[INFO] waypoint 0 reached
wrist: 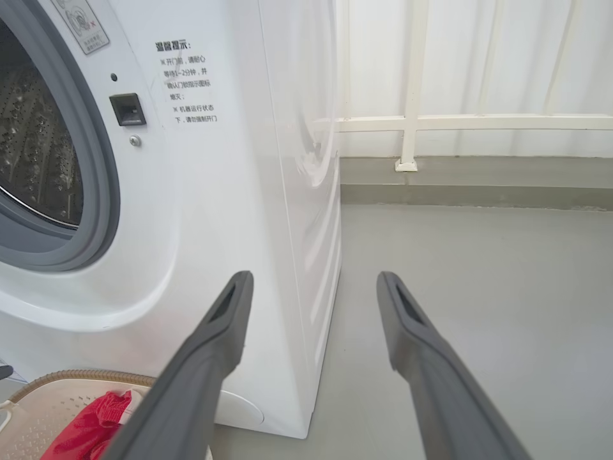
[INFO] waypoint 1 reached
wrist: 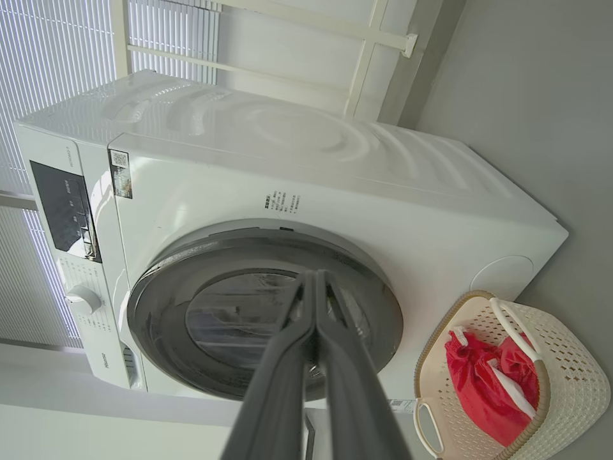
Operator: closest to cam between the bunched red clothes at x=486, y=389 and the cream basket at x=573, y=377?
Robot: The cream basket.
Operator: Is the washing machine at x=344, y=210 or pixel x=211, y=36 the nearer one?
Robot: The washing machine at x=344, y=210.
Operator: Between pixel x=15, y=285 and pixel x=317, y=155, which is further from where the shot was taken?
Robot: Pixel x=15, y=285.
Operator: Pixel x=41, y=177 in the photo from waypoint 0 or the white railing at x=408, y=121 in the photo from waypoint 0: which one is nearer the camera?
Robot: Pixel x=41, y=177 in the photo from waypoint 0.
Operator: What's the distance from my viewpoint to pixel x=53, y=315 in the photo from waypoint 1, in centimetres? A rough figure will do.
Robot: Approx. 198 centimetres.
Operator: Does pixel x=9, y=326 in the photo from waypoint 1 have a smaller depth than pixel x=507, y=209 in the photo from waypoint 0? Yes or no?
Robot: No.
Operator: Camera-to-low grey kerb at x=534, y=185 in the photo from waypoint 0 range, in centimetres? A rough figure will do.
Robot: Approx. 98 centimetres.
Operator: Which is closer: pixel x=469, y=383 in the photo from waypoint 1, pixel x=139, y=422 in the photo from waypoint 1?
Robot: Pixel x=469, y=383 in the photo from waypoint 1.
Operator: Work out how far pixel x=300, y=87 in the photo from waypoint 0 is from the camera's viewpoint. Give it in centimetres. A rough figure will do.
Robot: Approx. 33 centimetres.
